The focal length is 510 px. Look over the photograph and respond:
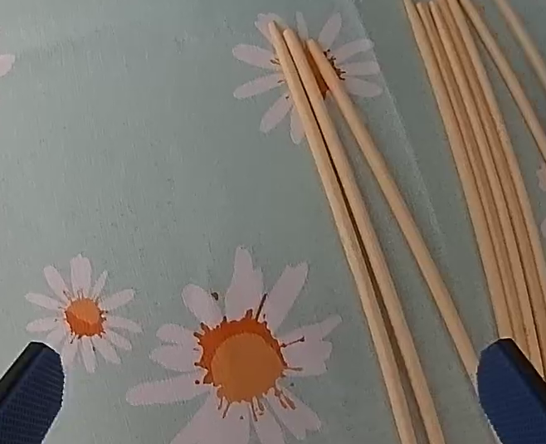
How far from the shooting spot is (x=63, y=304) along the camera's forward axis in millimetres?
157

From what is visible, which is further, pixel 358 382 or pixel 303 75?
pixel 303 75

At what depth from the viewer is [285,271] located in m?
0.166

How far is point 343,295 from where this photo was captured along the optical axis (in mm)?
166

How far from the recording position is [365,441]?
0.155 m

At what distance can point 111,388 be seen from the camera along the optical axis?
0.501ft

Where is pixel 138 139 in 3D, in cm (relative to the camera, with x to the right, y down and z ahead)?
(-4.6, -2.8, 17.2)

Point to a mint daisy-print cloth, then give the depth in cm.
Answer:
(124, 163), 16.9 cm

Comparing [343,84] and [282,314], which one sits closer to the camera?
[282,314]

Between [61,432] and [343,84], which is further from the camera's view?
[343,84]

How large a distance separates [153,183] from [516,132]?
0.140 m

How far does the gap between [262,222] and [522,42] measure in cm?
13.9

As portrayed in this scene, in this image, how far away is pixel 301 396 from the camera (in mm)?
157

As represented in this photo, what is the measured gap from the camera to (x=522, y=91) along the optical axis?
18.4 cm

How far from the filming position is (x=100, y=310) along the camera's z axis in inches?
6.23

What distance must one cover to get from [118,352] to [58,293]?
2.8 centimetres

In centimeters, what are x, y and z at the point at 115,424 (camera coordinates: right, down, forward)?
(-5.0, 6.5, 15.0)

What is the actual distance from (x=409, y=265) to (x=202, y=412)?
0.275ft
